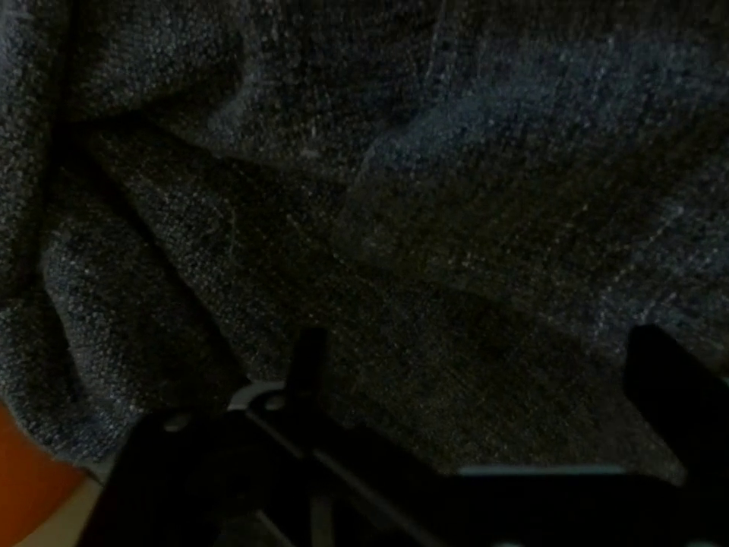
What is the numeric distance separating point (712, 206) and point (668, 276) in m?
0.03

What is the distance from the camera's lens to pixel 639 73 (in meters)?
0.21

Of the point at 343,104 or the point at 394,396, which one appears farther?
the point at 394,396

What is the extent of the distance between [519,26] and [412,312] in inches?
5.10

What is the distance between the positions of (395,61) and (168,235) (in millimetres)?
124

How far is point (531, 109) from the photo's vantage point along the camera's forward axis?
21.6 cm

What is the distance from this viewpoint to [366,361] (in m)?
0.28

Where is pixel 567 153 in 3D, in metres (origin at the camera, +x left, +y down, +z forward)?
(-0.081, -0.047, 0.219)

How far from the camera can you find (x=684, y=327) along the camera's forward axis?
23.3 centimetres

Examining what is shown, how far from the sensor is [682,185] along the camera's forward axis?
0.22 metres

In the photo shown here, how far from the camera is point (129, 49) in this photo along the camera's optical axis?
0.23 m

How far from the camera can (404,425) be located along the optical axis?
288 millimetres

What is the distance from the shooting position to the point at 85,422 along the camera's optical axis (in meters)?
0.25

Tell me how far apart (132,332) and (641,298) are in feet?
0.72

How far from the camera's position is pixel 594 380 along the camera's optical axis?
10.50 inches

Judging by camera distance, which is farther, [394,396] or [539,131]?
[394,396]

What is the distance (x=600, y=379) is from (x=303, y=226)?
160 millimetres

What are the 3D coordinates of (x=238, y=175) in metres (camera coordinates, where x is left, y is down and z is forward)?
(0.058, -0.045, 0.259)

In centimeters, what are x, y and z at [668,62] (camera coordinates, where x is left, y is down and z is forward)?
(-11.2, -7.7, 20.3)

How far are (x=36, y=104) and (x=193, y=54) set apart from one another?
6.4cm
